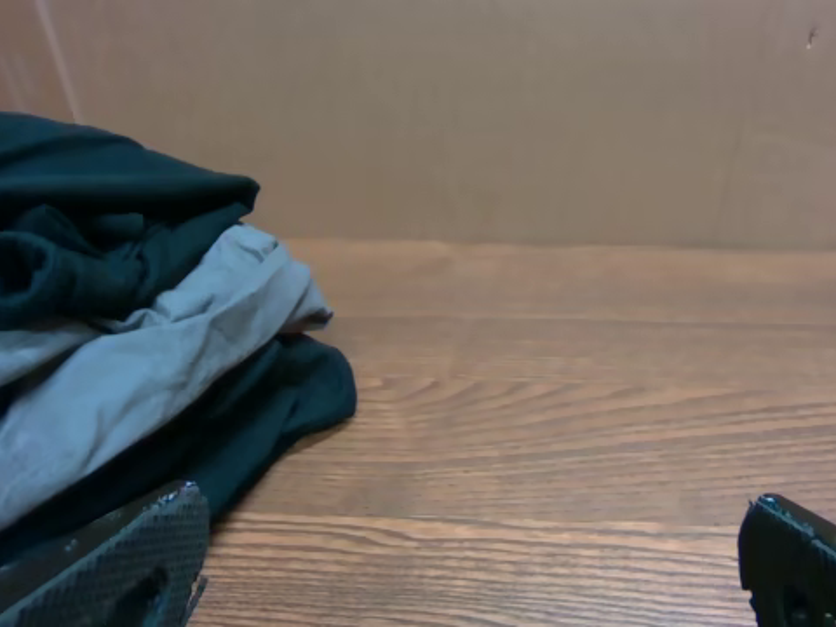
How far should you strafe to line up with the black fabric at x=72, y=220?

Left: 184 millimetres.

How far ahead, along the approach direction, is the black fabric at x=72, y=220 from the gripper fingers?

175 millimetres.

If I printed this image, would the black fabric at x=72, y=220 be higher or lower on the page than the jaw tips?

Higher.

